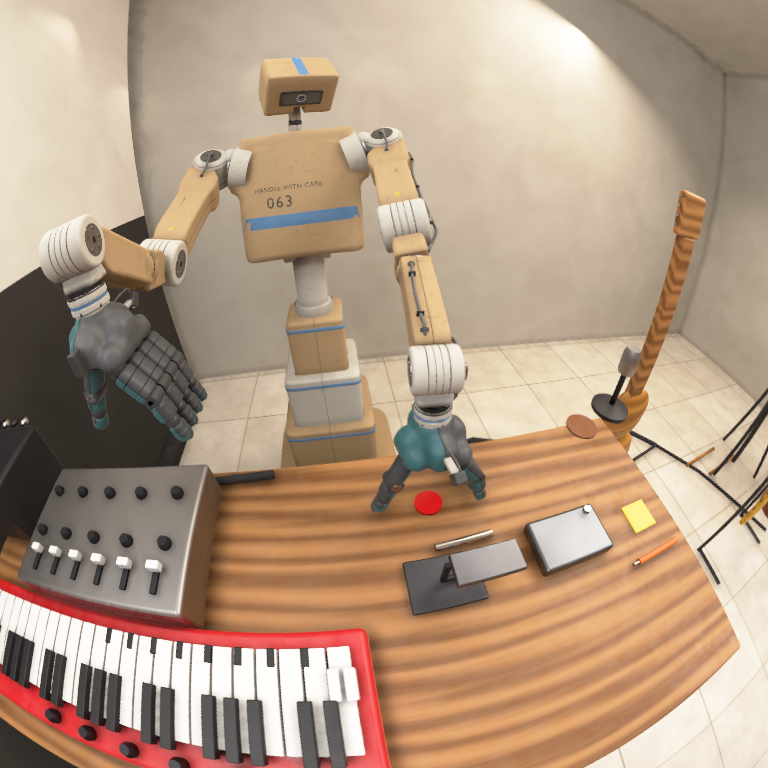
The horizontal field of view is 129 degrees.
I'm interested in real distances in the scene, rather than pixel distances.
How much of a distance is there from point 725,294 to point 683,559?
3389 mm

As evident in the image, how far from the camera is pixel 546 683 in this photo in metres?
0.334

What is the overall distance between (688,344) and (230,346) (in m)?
4.342

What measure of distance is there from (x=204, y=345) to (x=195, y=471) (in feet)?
5.997

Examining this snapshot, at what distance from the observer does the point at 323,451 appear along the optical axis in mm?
1239

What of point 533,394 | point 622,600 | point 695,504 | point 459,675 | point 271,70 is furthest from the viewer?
point 533,394

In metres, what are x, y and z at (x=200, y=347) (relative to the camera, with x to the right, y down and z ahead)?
(-1.284, -0.255, 2.134)

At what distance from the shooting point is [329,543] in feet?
1.871

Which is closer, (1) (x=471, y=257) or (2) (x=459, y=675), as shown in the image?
(2) (x=459, y=675)

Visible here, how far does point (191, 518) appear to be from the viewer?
0.503 meters

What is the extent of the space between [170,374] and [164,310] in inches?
69.96

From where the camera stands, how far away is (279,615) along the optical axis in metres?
0.454

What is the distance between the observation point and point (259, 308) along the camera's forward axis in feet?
6.736

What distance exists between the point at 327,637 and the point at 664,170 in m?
3.431

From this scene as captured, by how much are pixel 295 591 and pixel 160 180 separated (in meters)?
2.140

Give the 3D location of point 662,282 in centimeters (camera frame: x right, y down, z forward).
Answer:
(263.4, -96.0, 235.5)

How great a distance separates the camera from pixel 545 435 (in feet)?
2.514

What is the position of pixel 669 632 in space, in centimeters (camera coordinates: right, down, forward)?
(51.6, 44.9, 33.7)

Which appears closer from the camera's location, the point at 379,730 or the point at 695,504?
the point at 379,730

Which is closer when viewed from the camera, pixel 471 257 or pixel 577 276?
pixel 471 257

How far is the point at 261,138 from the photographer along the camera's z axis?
0.679m

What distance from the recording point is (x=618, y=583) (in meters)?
0.446

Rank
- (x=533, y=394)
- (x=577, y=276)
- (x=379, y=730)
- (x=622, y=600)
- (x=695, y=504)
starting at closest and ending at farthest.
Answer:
(x=379, y=730) → (x=622, y=600) → (x=695, y=504) → (x=533, y=394) → (x=577, y=276)
